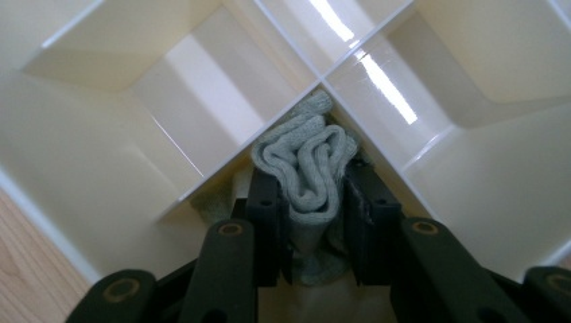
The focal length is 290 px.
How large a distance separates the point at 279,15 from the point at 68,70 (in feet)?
0.277

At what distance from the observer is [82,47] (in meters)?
0.095

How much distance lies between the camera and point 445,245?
61mm

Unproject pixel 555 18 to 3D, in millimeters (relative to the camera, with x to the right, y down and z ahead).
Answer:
(79, -42, 86)

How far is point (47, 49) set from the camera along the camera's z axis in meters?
0.086

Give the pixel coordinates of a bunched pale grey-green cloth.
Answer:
(306,164)

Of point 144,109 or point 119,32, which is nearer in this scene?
point 119,32

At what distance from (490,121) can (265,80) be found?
10.1 centimetres

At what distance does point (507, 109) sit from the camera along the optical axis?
125 mm

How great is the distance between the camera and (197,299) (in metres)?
0.049

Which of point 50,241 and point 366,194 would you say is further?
point 50,241

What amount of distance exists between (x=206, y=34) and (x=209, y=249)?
0.103 meters

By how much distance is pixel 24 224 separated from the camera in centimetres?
13.8

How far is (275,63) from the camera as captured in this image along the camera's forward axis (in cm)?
13.0

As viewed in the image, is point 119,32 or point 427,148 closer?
point 119,32

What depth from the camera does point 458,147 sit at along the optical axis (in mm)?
131

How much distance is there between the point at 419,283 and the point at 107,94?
0.435ft

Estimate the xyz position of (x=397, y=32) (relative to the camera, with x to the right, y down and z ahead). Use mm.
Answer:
(50, -57, 129)
